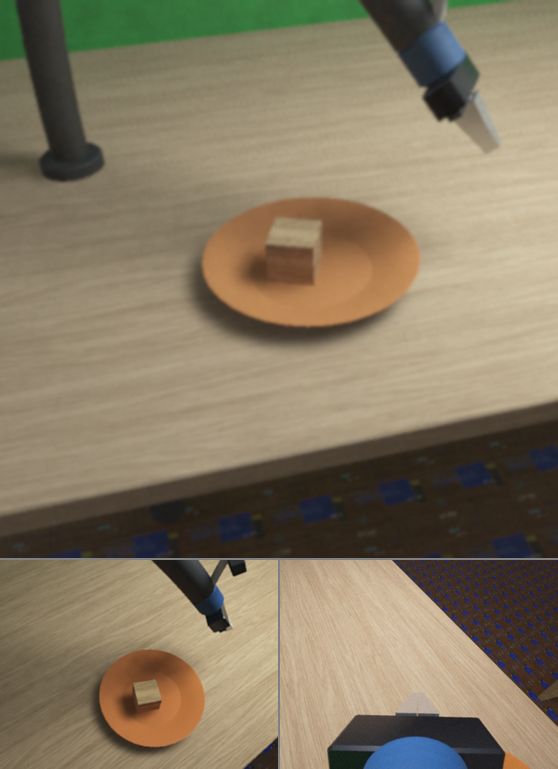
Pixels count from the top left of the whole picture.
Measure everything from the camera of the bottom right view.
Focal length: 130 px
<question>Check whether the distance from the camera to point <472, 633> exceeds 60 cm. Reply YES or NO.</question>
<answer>YES</answer>
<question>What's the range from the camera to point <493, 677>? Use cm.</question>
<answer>31.3 cm</answer>
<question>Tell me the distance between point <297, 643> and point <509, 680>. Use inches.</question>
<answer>20.4 in</answer>
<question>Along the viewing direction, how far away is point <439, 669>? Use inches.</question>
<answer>12.4 in</answer>
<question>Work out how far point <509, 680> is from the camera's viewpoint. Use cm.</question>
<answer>31.1 cm</answer>
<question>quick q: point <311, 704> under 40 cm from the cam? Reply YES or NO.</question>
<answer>YES</answer>
